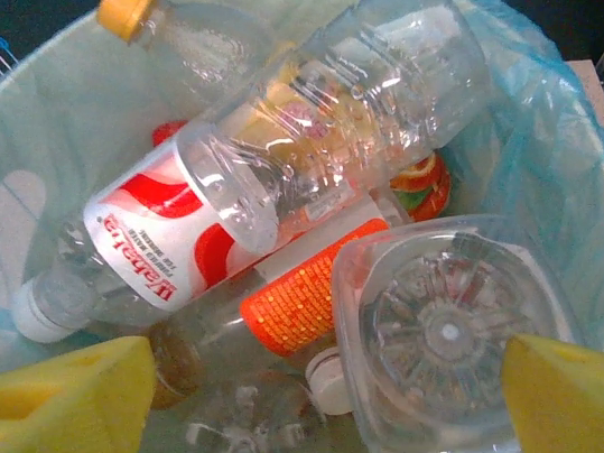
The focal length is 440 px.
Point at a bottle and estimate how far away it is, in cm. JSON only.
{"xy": [389, 81], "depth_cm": 17.1}
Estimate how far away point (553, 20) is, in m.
0.510
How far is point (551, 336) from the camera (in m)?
0.133
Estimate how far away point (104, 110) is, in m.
0.252
